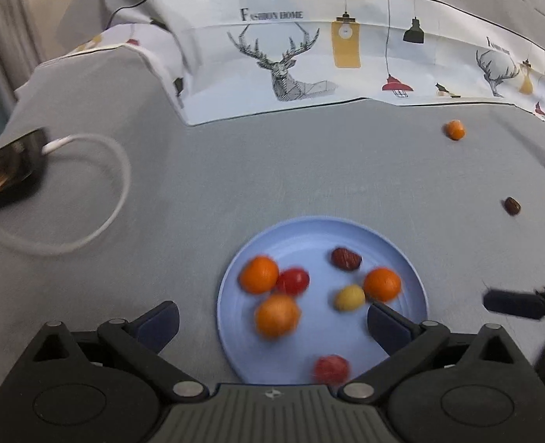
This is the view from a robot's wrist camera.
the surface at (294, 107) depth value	0.484 m
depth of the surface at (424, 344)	0.076 m
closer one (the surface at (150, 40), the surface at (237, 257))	the surface at (237, 257)
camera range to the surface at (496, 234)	0.320 m
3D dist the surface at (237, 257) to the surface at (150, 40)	0.395 m
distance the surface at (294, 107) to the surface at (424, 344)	0.472 m
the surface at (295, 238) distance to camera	0.302 m
